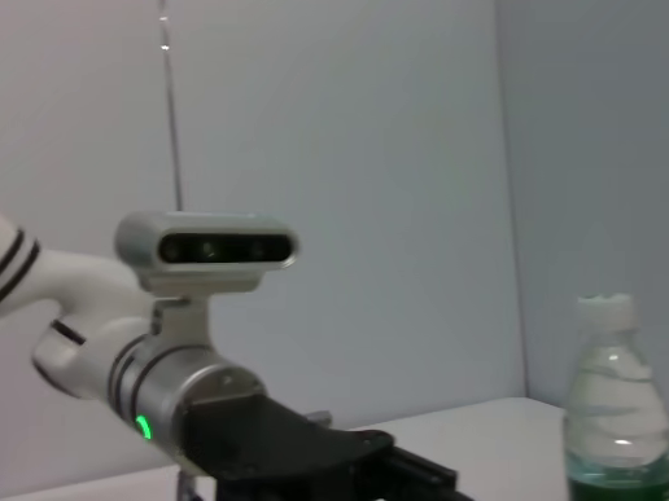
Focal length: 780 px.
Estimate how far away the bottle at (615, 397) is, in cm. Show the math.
Physical size ≈ 4.8 cm
Edge pixels: (568, 399), (659, 396)
Size in pixels = √((659 - 568)² + (399 - 396)²) = 91 px
Distance = focal length · physical size / size in pixels = 780 · 4.8 / 91 = 41.1 cm
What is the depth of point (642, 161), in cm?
74.9
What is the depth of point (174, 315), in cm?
43.9
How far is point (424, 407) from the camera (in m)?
0.922
